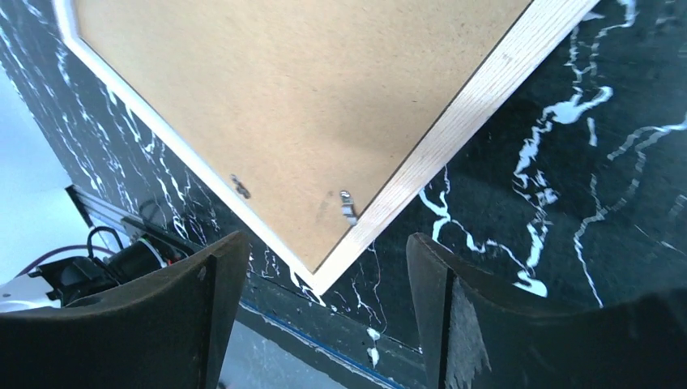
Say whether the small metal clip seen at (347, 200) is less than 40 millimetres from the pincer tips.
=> No.
